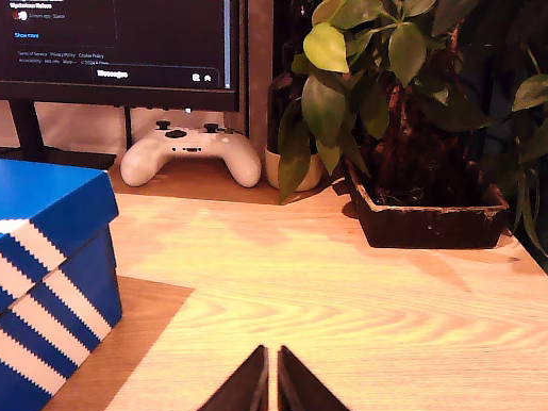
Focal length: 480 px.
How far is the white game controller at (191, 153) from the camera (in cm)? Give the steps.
True size ≈ 15.0 cm
Edges: (126, 153), (257, 154)
Size in the image = sqrt((257 - 126)^2 + (154 - 153)^2) = 131 px
Distance = focal length * true size / size in the image = 480 * 15.0 / 131 = 55.0 cm
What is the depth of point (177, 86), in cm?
42.6
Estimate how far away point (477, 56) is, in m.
0.369
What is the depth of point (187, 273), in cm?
40.7
